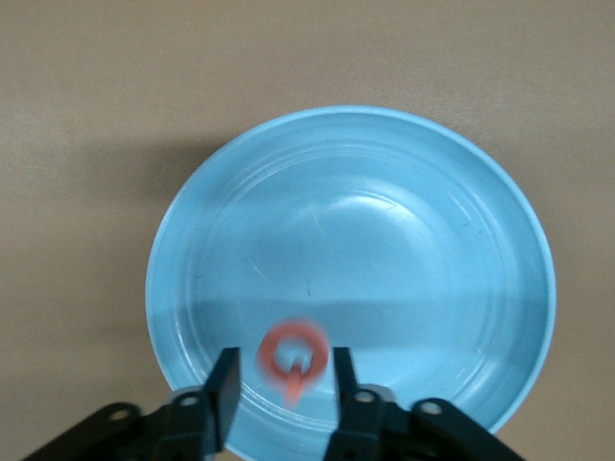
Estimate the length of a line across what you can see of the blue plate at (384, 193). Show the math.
Physical size ≈ 19.6 cm
Opposite edges: (146, 311), (549, 248)
Size in pixels = √((549 - 146)² + (311 - 248)²) = 408 px
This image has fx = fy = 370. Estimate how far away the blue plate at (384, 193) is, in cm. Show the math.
Depth = focal length × physical size / size in pixels = 370 × 19.6 / 408 = 17.8 cm
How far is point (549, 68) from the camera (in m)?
0.175
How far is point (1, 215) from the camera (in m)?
0.205
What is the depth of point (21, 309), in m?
0.216
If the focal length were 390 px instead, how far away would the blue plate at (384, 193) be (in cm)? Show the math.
Depth = focal length × physical size / size in pixels = 390 × 19.6 / 408 = 18.7 cm
